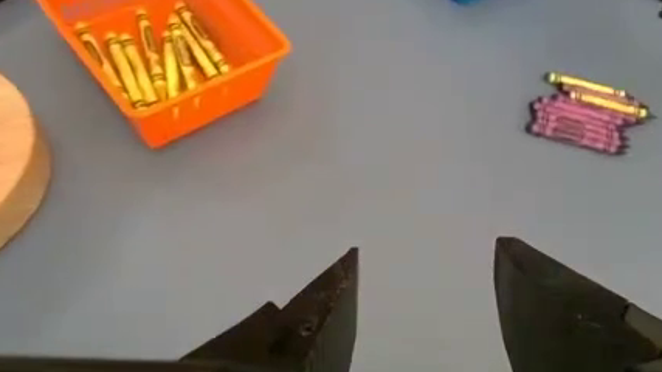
How big is the depth gap between pixel <158, 169> and pixel <98, 327>? Tell me briefly.
Answer:
The camera's distance to pixel <158, 169> is greater than its distance to pixel <98, 327> by 0.055 metres.
the camera and pixel <6, 188> less than 0.6 metres apart? (Y/N)
Answer:
Y
I'd like the distance from the camera to pixel <554, 289>. Tell me briefly.
Answer:
Pixel <554, 289> lies at roughly 0.075 metres from the camera.
